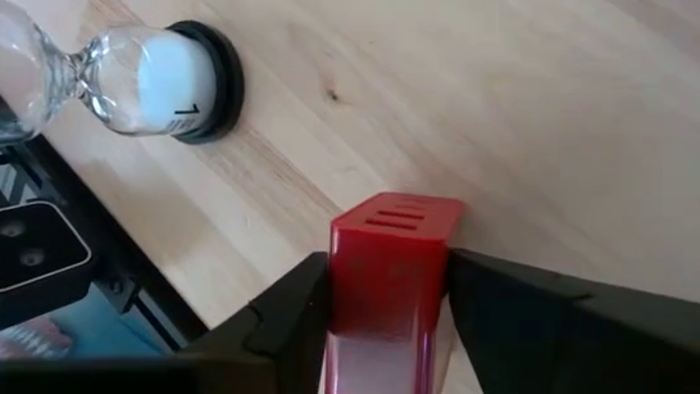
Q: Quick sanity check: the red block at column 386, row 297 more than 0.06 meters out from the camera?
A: yes
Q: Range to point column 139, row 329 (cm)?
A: Estimated at 20.4 centimeters.
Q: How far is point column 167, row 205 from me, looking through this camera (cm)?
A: Roughly 18.8 centimeters.
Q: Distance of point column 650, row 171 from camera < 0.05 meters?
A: no
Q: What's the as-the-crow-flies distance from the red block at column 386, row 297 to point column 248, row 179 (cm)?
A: approx 9.0 centimeters
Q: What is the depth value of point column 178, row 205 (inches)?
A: Roughly 7.3 inches from the viewpoint.
